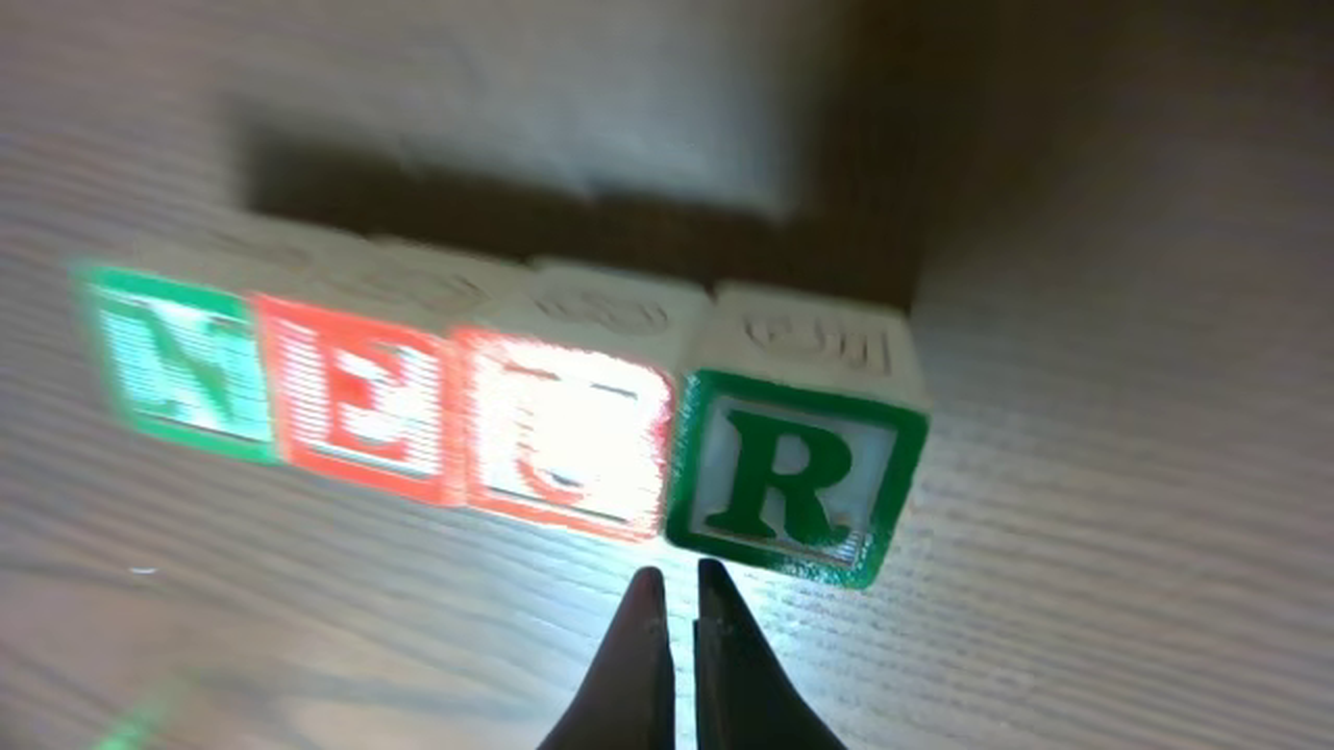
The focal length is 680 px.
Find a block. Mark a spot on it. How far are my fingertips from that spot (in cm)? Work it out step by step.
Where the fingertips would meet: pixel (659, 619), depth ≈ 9.5 cm
Block: pixel (803, 419), depth ≈ 8.2 cm
Forward = object depth - fingertip depth = 8.2 - 9.5 = -1.3 cm
Right of the fingertips ≈ 1.8 cm
Down from the fingertips ≈ -2.9 cm
Distance = √(forward² + right² + down²) = √((-1.3)² + 1.8² + (-2.9)²) = 3.7 cm
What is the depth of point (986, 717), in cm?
13.7
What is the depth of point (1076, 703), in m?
0.13
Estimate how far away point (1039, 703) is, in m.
0.13
